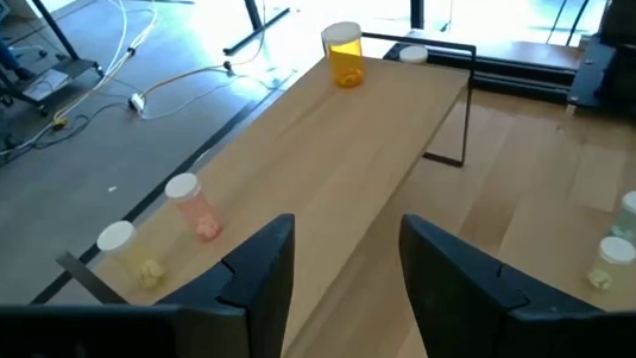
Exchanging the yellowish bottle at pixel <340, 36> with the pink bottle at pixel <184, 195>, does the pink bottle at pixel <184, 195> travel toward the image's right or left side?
right
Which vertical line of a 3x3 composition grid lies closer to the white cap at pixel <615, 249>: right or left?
right
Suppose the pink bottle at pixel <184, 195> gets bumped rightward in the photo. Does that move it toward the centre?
yes
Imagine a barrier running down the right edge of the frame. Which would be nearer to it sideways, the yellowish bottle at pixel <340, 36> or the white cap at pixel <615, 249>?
the white cap
